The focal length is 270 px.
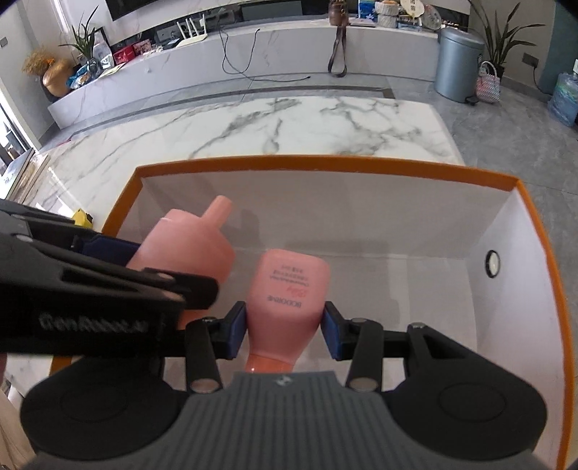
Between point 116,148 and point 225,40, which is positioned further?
point 225,40

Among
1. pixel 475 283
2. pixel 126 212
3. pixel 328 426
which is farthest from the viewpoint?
pixel 475 283

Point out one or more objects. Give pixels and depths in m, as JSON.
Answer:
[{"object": "bottle", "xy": [187, 249], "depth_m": 0.139}, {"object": "pink tube", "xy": [287, 300], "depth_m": 0.135}]

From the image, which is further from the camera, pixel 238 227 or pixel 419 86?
pixel 419 86

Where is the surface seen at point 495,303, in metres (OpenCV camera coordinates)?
(0.165, 0.047, 0.161)

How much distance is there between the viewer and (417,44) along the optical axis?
1.05 m

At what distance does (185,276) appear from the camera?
0.384 feet

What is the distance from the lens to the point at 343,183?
169mm

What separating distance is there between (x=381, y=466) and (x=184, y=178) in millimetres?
193

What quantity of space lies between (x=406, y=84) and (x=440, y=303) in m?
1.47

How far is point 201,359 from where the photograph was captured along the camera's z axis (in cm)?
7.4

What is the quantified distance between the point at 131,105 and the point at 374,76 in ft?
5.33

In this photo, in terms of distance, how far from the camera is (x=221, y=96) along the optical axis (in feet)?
4.26

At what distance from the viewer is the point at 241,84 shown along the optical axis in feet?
4.44

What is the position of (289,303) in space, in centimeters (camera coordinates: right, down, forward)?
(0.2, 3.0, 13.5)

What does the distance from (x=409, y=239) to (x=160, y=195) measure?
0.681 feet

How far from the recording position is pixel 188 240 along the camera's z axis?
5.51 inches

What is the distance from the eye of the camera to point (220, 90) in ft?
4.42
